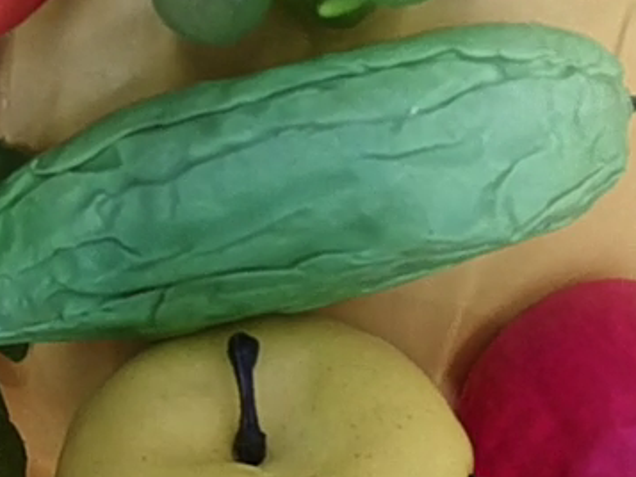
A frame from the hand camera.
How far is point (220,399) from me, looking through this camera? A rough figure will do.
=> It's 0.09 metres away.
Say the depth of point (282,161). A rough figure will do.
=> Point (282,161) sits about 0.09 metres away.
What's the depth of point (578,187) in this frame? A rough figure will do.
=> I'd estimate 0.09 metres.
Give me the range from the camera to point (38,271). A rough figure will do.
=> Around 0.08 metres.
